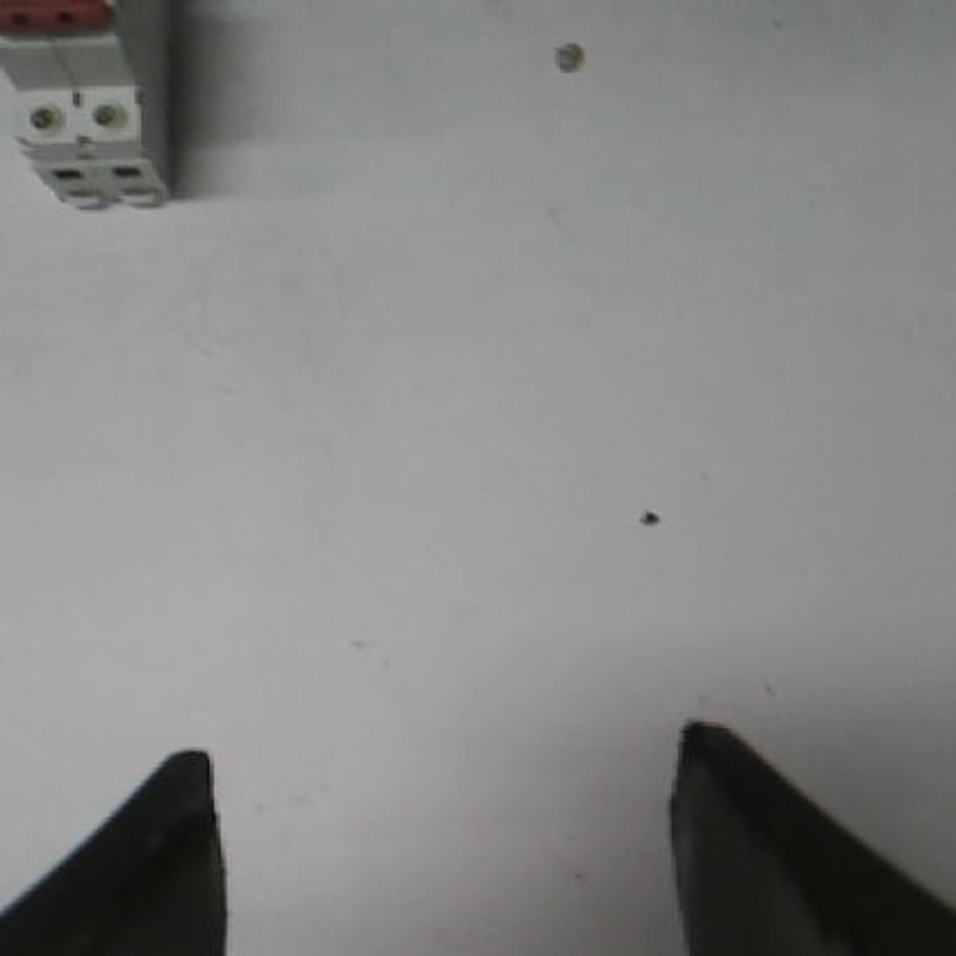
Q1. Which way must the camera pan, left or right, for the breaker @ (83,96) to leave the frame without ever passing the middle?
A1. right

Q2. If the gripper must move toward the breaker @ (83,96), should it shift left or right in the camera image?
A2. left

